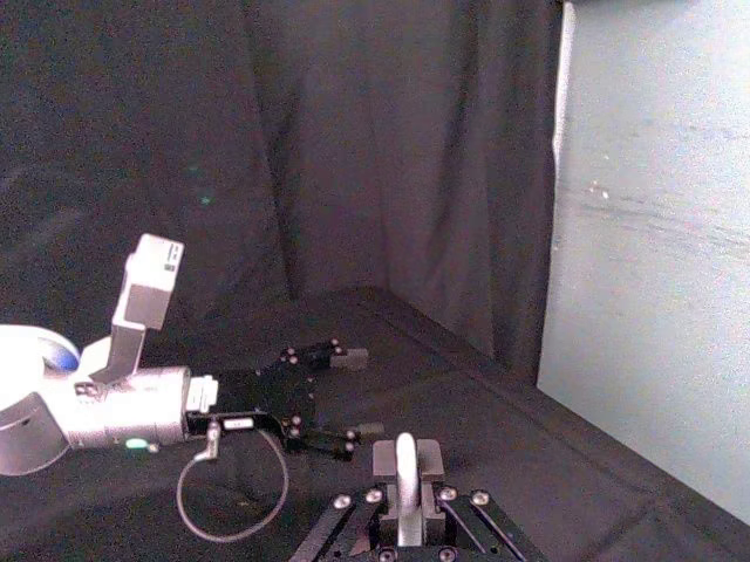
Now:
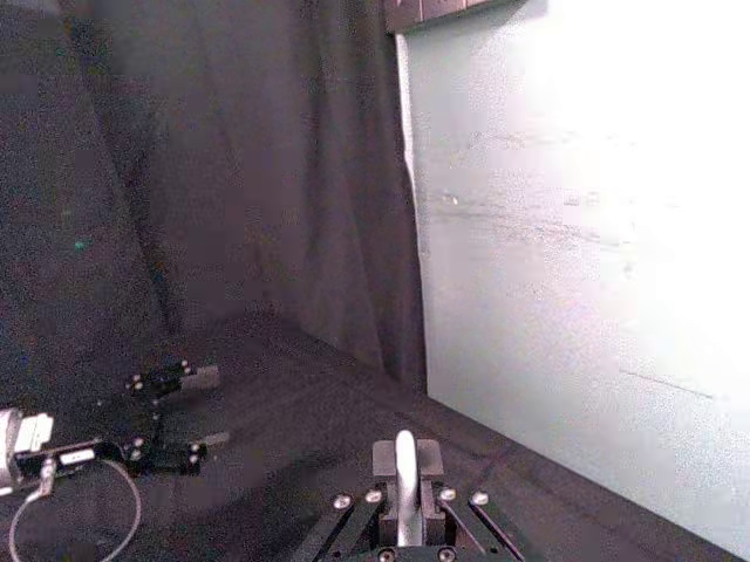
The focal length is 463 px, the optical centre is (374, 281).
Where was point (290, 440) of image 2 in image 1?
[421, 432]
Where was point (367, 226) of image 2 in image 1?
[499, 211]
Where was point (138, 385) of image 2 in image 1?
[293, 360]
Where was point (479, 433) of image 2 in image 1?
[634, 462]
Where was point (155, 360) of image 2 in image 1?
[279, 323]
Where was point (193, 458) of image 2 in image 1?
[349, 445]
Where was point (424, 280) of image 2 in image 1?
[551, 275]
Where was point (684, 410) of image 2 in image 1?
out of view
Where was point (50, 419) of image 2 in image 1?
[215, 382]
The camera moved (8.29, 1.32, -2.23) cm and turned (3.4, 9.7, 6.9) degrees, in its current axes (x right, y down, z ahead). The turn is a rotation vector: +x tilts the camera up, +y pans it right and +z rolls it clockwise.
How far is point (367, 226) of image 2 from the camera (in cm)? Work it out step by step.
Same point in image 1: (499, 211)
Lens distortion: small
Without the rotation = (499, 211) rotated by (-3.4, -9.7, -6.9) degrees = (410, 231)
Parallax in x = 410 − 367 = 43 px
Pixels from centre = 410 − 374 = 36 px
Depth = (focal length × move right − pixels from centre × move ahead) / parallax = (463 × 8.29 − 36 × (-2.23)) / 43 = (3838.27 − (-80.28)) / 43 = 3918.55 / 43 = 91.1 cm
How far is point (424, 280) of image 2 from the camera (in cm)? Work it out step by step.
Same point in image 1: (551, 275)
Lens distortion: small
Without the rotation = (551, 275) rotated by (-3.4, -9.7, -6.9) degrees = (466, 286)
Parallax in x = 466 − 424 = 42 px
Pixels from centre = 466 − 374 = 92 px
Depth = (focal length × move right − pixels from centre × move ahead) / parallax = (463 × 8.29 − 92 × (-2.23)) / 42 = (3838.27 − (-205.16)) / 42 = 4043.43 / 42 = 96.3 cm
